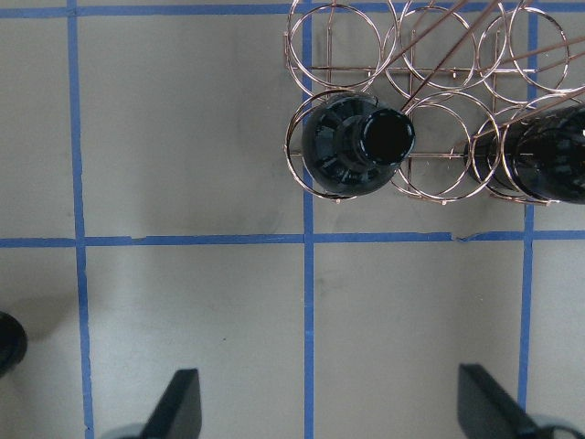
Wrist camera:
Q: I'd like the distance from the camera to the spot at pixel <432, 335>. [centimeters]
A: 46.2 cm
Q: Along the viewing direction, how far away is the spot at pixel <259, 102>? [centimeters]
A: 44.1 cm
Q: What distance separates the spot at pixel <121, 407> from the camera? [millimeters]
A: 465 mm
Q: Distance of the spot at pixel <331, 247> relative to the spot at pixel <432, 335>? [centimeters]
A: 14.8 cm
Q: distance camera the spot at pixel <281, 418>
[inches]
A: 18.4 in
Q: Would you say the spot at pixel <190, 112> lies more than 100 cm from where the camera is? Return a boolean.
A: false
